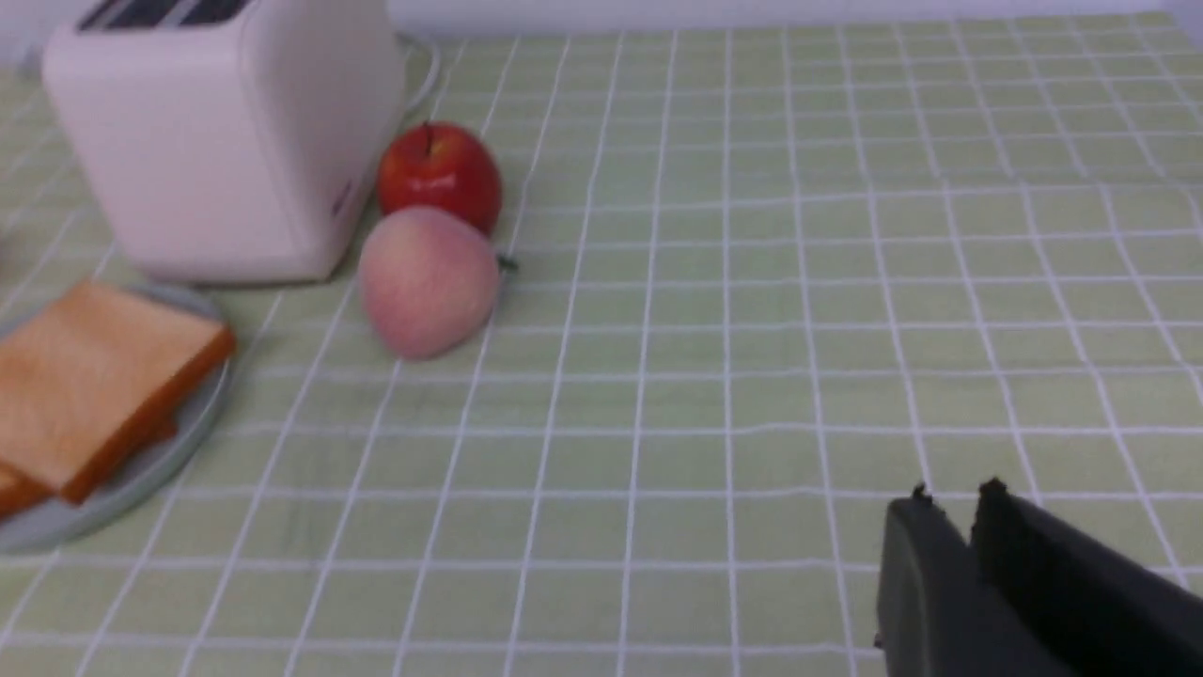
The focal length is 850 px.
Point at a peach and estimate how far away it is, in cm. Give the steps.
Location: (428, 257)
Edge pixels: (393, 213), (461, 341)
Apparent span = √((461 - 393)² + (341 - 213)²) = 145 px
Physical span ≈ 8.1 cm
Depth = focal length × physical span / apparent span = 850 × 8.1 / 145 = 47.5 cm
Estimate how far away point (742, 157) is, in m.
0.62
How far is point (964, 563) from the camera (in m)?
0.09
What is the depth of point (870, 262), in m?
0.52
